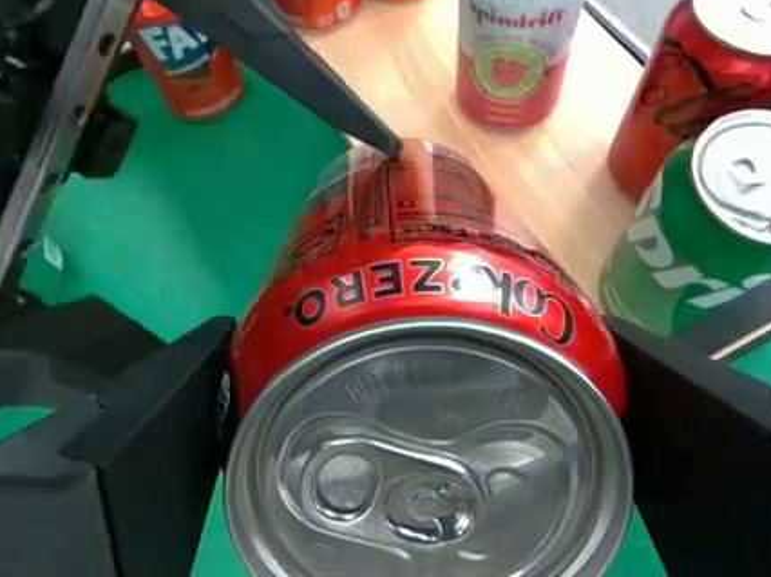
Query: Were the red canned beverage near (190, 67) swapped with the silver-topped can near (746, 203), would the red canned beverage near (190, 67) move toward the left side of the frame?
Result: no
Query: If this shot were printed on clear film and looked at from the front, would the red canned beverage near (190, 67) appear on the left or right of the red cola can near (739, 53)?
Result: left
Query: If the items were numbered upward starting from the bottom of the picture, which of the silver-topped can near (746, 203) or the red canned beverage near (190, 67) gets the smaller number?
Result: the silver-topped can
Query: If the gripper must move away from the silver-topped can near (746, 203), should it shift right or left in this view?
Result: left
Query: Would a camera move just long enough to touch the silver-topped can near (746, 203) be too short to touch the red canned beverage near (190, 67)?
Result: yes
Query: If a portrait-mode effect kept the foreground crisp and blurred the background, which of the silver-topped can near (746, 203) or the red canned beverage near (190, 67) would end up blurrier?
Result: the red canned beverage
